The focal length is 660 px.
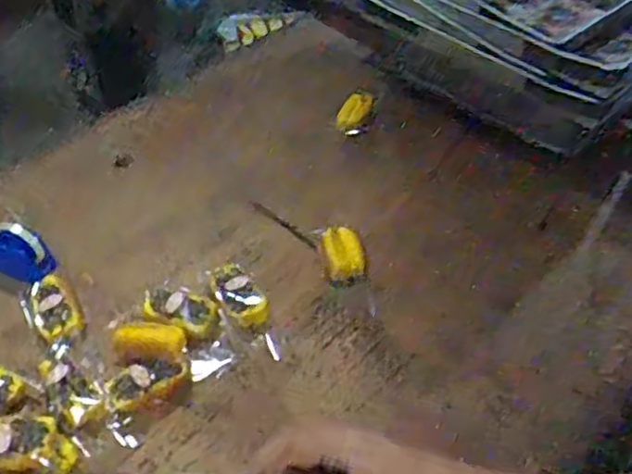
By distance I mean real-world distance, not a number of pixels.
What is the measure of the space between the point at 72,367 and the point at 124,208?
0.41 meters

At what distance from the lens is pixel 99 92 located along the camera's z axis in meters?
1.19

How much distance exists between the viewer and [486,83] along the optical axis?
3.810 feet

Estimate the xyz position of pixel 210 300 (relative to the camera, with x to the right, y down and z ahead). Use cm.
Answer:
(-17.7, 10.7, 110.8)

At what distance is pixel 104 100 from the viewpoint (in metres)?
1.23

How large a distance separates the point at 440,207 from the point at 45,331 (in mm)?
741

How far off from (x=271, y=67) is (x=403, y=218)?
38.3cm

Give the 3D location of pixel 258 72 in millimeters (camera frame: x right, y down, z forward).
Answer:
(-108, -307, 1228)

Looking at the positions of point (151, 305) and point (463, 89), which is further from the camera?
point (463, 89)

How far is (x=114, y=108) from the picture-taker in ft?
4.07

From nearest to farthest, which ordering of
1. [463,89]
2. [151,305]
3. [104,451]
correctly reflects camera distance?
1. [104,451]
2. [151,305]
3. [463,89]

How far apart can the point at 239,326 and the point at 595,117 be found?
713mm

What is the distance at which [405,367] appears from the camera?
106.1cm

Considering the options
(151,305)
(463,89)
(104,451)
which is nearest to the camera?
(104,451)

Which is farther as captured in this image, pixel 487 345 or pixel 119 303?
pixel 119 303

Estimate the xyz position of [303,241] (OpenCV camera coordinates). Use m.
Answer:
(-0.024, 0.008, 1.240)

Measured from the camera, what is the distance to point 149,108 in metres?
1.27

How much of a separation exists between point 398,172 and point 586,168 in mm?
342

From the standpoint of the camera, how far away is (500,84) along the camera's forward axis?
1.16 m

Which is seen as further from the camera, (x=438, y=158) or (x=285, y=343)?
(x=438, y=158)

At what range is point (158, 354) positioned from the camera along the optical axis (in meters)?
1.02

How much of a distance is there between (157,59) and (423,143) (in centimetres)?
52.1

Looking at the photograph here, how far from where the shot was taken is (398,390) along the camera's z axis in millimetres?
1030
